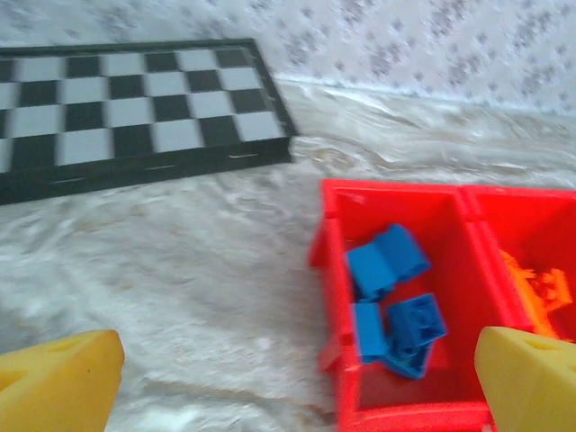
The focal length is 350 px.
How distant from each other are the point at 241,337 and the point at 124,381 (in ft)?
0.284

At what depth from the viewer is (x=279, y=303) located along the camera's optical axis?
29.6cm

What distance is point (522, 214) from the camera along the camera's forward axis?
318 mm

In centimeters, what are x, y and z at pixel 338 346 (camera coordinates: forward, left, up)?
(21.2, -2.8, -7.8)

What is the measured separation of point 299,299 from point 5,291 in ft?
0.755

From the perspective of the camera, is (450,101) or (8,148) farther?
(450,101)

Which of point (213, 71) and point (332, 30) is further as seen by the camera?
point (332, 30)

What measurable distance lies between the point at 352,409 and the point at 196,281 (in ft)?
0.520

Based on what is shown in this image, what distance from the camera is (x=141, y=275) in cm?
29.3

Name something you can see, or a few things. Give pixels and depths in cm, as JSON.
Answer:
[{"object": "blue legos", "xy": [415, 322], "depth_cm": 25.6}]

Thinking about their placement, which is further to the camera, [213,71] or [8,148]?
[213,71]

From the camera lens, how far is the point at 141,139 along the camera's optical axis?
0.325 m

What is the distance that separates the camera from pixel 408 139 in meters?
0.441

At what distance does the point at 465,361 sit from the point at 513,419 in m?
0.215

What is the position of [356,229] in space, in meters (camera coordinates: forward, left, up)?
(0.317, -0.058, -0.012)

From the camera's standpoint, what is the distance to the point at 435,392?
10.62 inches

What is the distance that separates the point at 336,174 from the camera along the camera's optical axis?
39.0 cm

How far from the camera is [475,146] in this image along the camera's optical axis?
0.453 m
